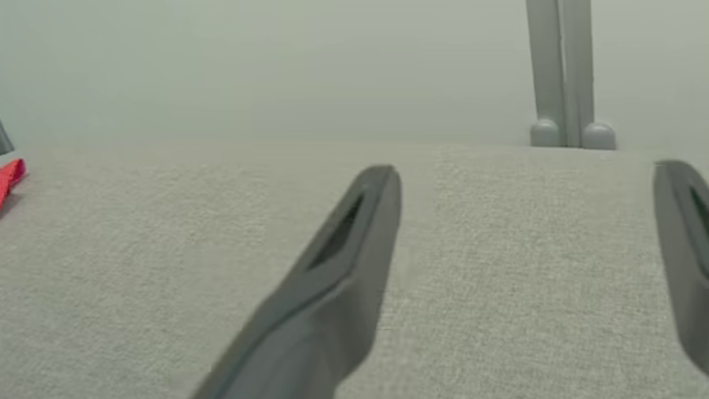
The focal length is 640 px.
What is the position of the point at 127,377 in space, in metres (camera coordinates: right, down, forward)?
(-0.111, 0.089, 0.369)

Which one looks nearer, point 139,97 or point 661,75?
point 661,75

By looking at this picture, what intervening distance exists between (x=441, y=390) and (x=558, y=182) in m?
0.190

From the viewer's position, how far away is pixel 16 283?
1.552 feet

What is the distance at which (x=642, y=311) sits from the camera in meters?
0.307

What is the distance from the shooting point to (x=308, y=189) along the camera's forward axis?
489 millimetres

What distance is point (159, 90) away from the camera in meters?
1.036

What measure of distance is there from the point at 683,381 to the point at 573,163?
0.211 m

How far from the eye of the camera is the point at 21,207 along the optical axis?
1.883 ft

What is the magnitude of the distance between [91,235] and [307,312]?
453 millimetres

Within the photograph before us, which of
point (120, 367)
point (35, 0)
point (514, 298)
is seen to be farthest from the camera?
point (35, 0)

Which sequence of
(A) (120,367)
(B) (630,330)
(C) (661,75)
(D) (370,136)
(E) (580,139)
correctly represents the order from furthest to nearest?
(D) (370,136) > (E) (580,139) > (C) (661,75) > (A) (120,367) > (B) (630,330)

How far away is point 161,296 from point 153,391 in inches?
2.89

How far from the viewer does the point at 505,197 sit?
42.4 centimetres

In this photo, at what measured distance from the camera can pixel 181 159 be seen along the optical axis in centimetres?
59.1

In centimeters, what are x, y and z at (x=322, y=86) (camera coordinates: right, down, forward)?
(-3.9, -15.5, 89.5)

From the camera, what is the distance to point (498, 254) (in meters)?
0.371

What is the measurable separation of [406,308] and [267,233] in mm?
132

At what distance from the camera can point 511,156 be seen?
480 millimetres

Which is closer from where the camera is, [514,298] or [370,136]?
[514,298]

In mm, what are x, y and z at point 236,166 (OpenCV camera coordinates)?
(-91, -28, 550)

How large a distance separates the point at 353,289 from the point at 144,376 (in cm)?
30.4
